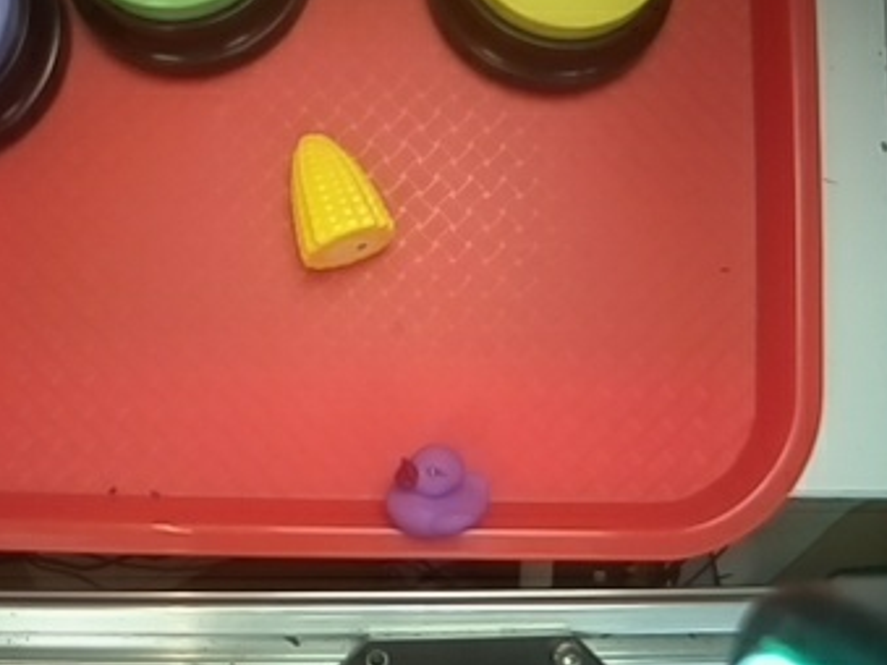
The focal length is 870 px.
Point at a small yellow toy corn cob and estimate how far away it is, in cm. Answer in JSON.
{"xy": [341, 223], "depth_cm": 26.6}
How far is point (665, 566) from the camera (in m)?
0.297
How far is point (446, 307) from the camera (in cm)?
29.5
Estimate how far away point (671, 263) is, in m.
0.299
